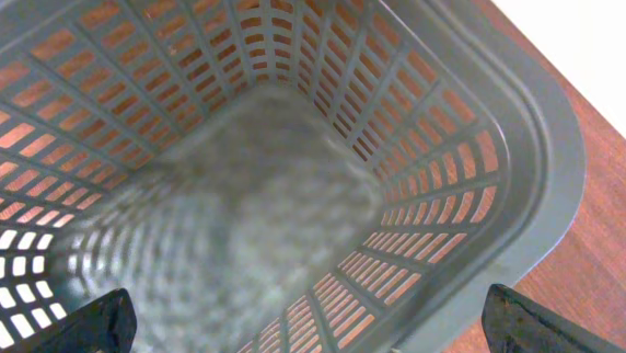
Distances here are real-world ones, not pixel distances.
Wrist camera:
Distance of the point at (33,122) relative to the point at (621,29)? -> approximately 0.602 m
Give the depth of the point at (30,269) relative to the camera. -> approximately 0.368 m
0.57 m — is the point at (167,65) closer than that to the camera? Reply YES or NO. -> YES
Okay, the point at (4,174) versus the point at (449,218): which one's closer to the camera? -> the point at (449,218)
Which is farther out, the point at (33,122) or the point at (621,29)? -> the point at (621,29)
